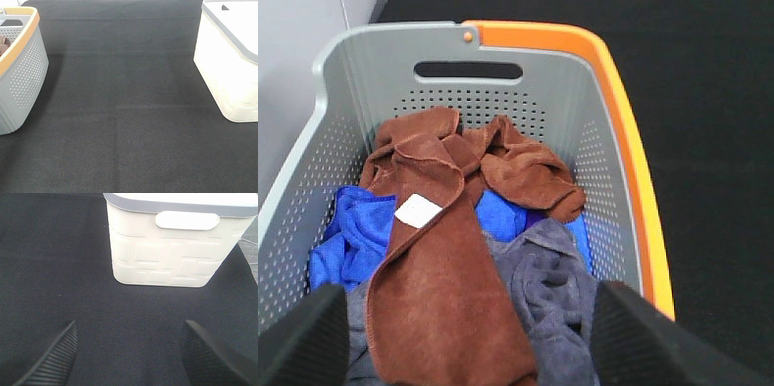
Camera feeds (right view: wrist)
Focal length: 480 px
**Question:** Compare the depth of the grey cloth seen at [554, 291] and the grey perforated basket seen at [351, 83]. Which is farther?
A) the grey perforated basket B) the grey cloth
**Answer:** A)

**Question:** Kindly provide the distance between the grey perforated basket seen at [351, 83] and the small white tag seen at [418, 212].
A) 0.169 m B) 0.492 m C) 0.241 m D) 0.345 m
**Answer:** A)

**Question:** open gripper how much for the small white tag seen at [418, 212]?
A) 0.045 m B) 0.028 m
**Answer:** B)

